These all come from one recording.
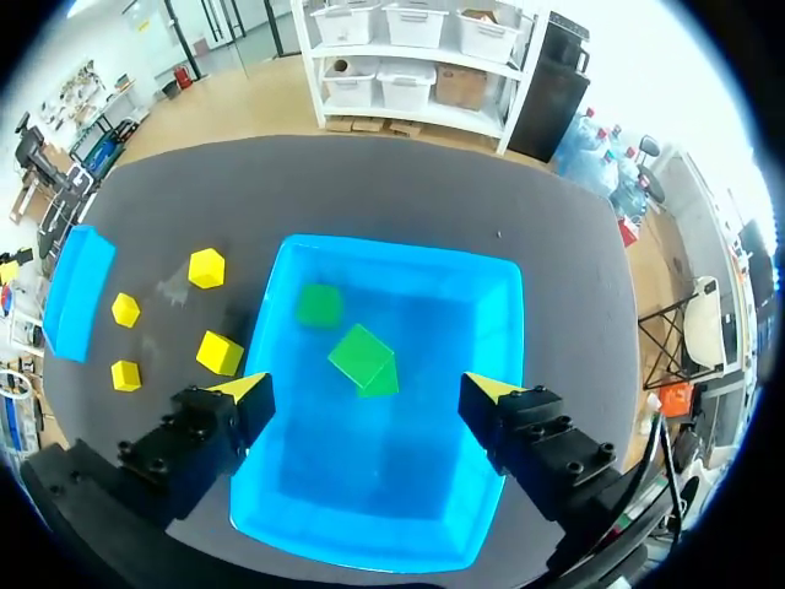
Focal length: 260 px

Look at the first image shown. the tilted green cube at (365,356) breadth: 30 mm
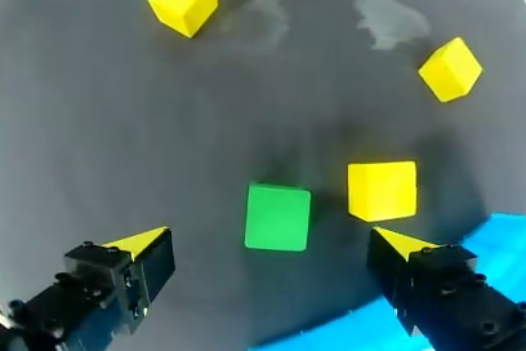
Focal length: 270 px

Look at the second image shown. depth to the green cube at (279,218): 121 mm
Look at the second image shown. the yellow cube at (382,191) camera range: 128 mm
